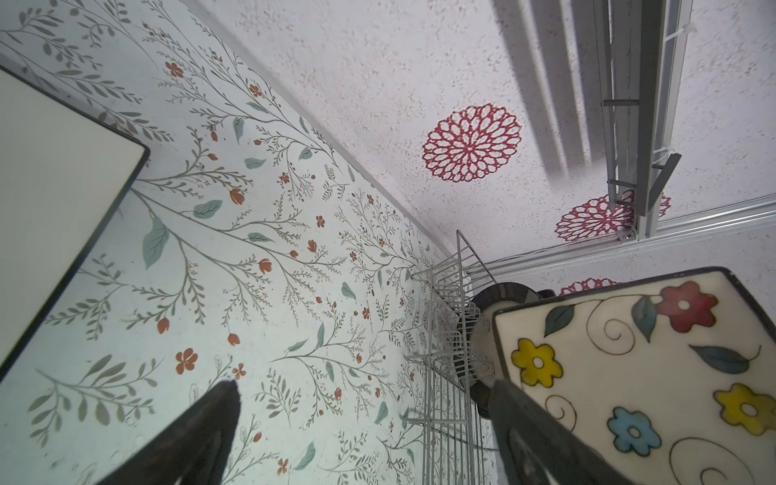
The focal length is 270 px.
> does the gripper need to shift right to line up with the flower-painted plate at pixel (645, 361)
yes
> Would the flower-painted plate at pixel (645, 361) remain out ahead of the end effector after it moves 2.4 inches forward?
yes
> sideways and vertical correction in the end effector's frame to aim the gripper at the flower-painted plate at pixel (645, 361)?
right 12.4 inches, down 6.3 inches
